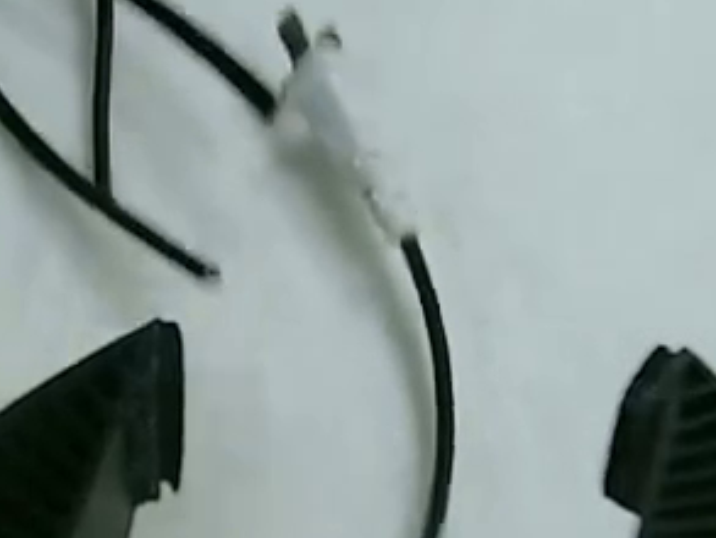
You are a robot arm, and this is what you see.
### Depth to the point at [389, 177], please. Give it in cm.
21.5

### What is the depth value of the point at [541, 338] (cm)?
22.4

### For this image, determine the depth of the point at [343, 297]. Give it in cm.
22.4

### Guess how far the point at [248, 45] is from the lens. Give it in cm.
24.5

### So is the point at [177, 280] further from the camera than 12 cm, would you say?
Yes.

### what's the real distance the point at [541, 338] to the point at [343, 297]
Give it in cm.
3.9

### How far is the point at [59, 250] from where the picture was taken (cm)?
22.5

